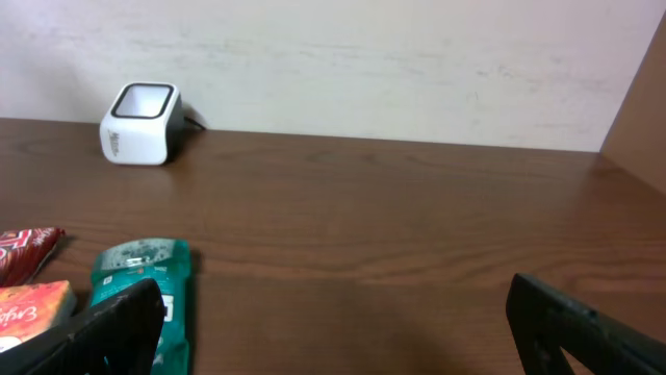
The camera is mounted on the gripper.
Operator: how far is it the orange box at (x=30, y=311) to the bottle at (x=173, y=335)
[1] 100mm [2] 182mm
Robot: [1]
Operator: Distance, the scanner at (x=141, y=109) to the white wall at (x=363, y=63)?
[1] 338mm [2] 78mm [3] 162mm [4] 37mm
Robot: [1]
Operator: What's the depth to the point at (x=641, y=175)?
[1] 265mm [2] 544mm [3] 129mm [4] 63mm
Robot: [2]
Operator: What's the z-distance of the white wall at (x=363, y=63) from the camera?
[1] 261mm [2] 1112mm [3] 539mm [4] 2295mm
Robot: [3]
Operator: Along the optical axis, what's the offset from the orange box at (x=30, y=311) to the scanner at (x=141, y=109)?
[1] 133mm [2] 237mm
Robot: [2]
